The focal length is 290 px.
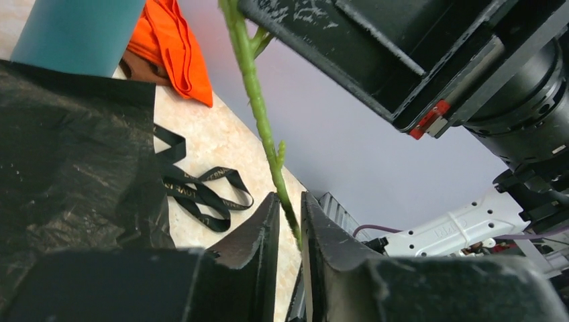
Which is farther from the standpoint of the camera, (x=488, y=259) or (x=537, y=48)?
(x=537, y=48)

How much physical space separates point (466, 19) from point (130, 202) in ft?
1.190

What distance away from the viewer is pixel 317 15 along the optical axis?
0.112m

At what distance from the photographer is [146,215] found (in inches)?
13.69

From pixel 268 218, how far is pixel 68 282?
77mm

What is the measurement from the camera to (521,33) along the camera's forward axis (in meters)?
0.115

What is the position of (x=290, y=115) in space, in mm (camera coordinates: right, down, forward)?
(2, -114, 722)

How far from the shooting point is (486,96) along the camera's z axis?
12.3 centimetres

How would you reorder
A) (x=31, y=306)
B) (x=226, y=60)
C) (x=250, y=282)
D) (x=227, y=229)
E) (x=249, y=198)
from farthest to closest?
(x=226, y=60), (x=249, y=198), (x=227, y=229), (x=250, y=282), (x=31, y=306)

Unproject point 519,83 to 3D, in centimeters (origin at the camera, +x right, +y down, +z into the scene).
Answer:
(11.2, -3.8, 13.9)

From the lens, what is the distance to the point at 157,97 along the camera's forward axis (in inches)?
20.22

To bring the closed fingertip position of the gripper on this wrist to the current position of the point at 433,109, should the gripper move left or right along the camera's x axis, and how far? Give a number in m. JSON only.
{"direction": "right", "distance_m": 0.062}

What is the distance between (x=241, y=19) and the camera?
4.37 inches

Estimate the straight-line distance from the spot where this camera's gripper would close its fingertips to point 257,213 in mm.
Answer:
39

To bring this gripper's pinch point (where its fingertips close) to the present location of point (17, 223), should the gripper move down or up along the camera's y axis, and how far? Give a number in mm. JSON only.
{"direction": "down", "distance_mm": 38}

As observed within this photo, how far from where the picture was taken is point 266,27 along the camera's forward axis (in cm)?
11.0

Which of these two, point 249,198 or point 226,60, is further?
point 226,60

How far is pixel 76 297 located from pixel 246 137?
25.06 inches

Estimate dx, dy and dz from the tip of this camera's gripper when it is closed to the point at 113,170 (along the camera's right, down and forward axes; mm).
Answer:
(-213, -8, 200)

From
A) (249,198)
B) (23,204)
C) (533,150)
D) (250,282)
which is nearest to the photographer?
(250,282)

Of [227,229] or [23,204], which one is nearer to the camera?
[23,204]

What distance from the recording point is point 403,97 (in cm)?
12.9

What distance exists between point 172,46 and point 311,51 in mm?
523

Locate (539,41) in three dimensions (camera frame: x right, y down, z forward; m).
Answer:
(0.099, -0.047, 0.114)

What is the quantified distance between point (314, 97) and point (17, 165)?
0.549 m

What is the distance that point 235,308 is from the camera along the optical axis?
0.182 ft
